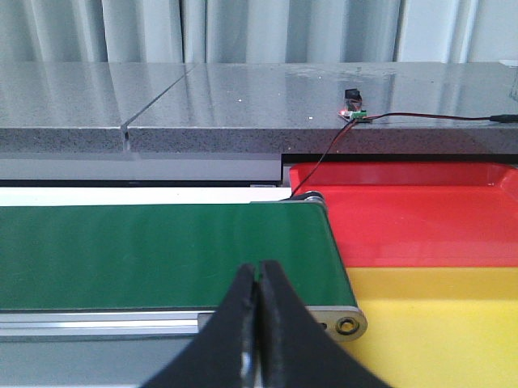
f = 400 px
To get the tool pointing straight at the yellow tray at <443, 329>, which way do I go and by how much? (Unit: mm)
right 153 millimeters / down 162 millimeters
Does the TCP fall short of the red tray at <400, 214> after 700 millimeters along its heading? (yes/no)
no
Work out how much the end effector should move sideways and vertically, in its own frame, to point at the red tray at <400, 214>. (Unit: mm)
right 181 millimeters / down 148 millimeters
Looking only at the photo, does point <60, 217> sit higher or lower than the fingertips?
higher
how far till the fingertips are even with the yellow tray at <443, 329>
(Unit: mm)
~177 millimeters
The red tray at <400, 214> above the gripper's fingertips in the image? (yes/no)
yes
